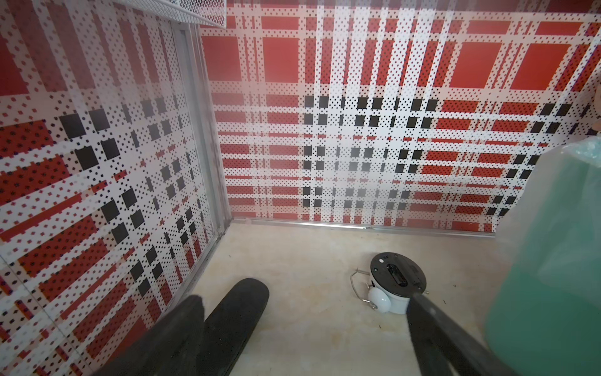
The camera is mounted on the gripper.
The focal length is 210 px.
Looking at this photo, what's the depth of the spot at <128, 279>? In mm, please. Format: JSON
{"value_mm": 303}
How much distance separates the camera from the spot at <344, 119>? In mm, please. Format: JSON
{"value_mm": 453}
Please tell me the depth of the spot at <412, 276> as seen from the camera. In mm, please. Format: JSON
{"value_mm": 343}
